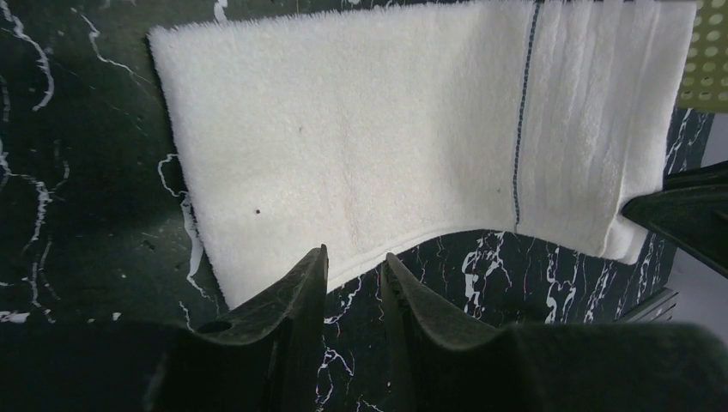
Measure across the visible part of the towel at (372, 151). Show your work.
Actual span ≈ 24.1 cm
Edge pixels: (182, 168), (668, 126)
Span in the image = √((668 − 182)² + (168 − 126)²) = 488 px
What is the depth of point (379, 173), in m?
0.246
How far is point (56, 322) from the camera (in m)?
0.177
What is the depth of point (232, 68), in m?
0.188
